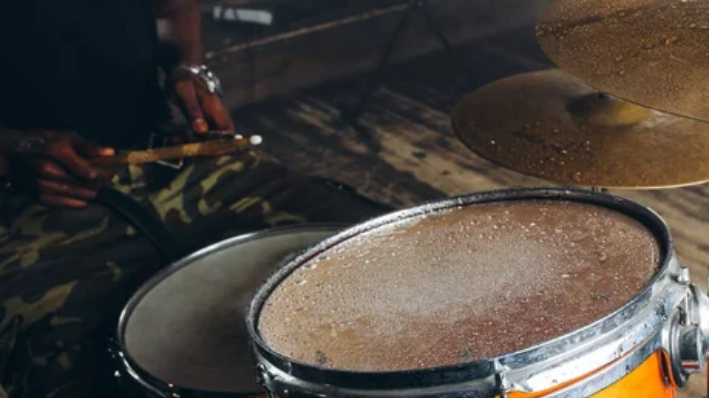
[INFO] depth reading for the drumstick at pixel (178, 151): 1.303 m
[INFO] estimated 3D distance, the snare drum at pixel (209, 369) to the drumstick at pixel (178, 151): 0.279 m
[INFO] the spot at (411, 269) / the chrome drum hoop at pixel (482, 374) distance: 0.172 m
[INFO] est. distance the spot at (609, 153) to the spot at (396, 303): 0.461 m
[INFO] the snare drum at pixel (209, 369) range from camera: 1.136 m
[INFO] greater camera distance (the spot at (411, 269), the spot at (609, 153)): the spot at (609, 153)
